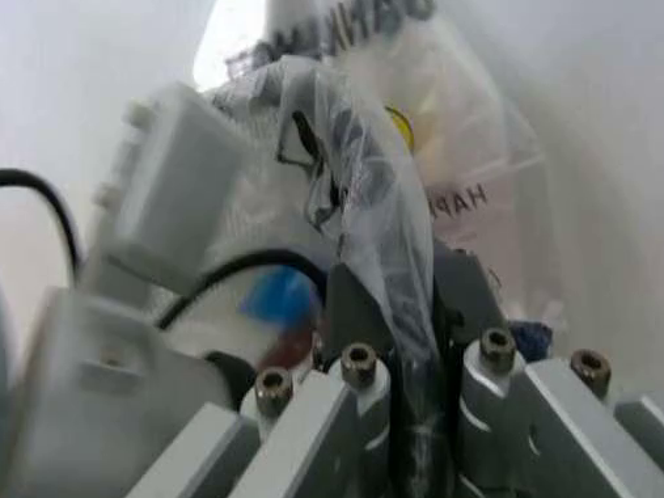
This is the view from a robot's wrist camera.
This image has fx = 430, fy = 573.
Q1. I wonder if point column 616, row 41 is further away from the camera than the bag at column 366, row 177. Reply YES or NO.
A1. YES

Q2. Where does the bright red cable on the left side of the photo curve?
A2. The cable curving on the left is black, not bright red.

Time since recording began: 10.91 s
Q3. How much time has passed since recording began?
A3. 10.91 s have passed since recording began.

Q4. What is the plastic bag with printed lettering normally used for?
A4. Carrying shopping or other items

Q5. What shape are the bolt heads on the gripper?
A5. Round, like short cylinders

